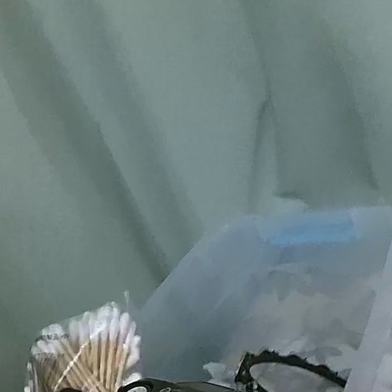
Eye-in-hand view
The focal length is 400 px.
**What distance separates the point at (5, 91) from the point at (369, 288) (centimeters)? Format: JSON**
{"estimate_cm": 48}

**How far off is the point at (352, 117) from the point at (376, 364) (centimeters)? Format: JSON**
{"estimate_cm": 26}

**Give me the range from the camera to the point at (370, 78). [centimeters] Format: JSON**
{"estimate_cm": 33}

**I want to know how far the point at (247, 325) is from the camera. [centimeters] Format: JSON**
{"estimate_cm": 48}

